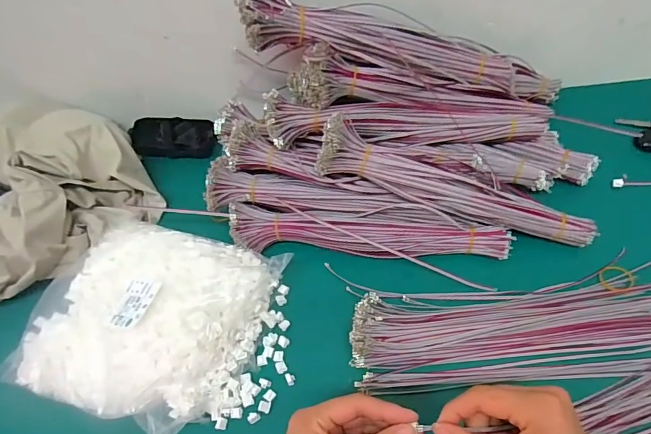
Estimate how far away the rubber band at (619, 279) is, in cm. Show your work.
Endpoints: (598, 278), (635, 278)
Real size ~ 3.9 cm
Size in pixels = 635 - 598 = 37 px
Focal length ~ 420 px
Depth = focal length * real size / size in pixels = 420 * 3.9 / 37 = 44.3 cm
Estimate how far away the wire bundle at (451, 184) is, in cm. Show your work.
Endpoints: (322, 137), (584, 246)
Real size ~ 29.0 cm
Size in pixels = sqrt((584 - 322)**2 + (246 - 137)**2) = 284 px
Depth = focal length * real size / size in pixels = 420 * 29.0 / 284 = 42.9 cm
